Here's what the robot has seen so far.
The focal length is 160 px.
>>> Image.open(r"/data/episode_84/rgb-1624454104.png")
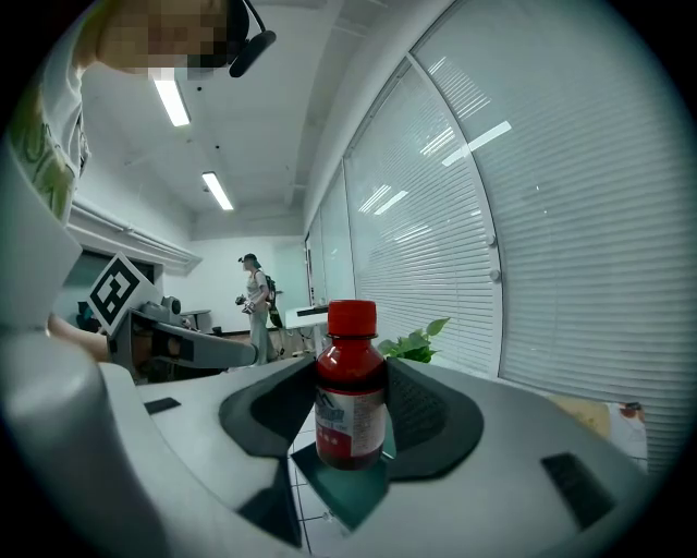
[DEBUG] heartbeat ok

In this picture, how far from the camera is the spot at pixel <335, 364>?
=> around 8 cm
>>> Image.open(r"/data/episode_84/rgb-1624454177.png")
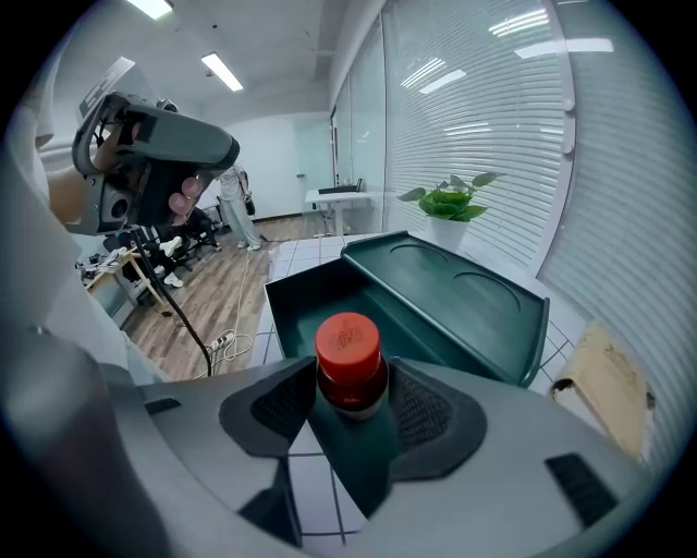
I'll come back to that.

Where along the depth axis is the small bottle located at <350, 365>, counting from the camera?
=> around 8 cm
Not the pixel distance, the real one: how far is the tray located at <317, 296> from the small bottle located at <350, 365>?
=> around 17 cm
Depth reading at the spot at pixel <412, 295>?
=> around 16 cm
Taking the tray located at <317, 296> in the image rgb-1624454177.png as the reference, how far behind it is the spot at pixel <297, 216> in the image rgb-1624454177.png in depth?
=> around 371 cm
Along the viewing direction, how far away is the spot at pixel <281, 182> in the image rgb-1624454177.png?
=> around 342 cm
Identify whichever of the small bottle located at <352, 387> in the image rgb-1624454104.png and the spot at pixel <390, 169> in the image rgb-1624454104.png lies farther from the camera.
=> the spot at pixel <390, 169> in the image rgb-1624454104.png
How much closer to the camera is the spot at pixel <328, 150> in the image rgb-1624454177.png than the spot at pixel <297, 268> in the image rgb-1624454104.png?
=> 100 cm
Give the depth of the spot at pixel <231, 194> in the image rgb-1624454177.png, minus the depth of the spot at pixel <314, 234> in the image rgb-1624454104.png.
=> -131 cm
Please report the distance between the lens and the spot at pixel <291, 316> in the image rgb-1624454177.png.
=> around 22 cm
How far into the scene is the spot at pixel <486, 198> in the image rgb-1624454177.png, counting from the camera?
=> around 42 cm
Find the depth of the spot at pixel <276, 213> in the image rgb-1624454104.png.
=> around 412 cm
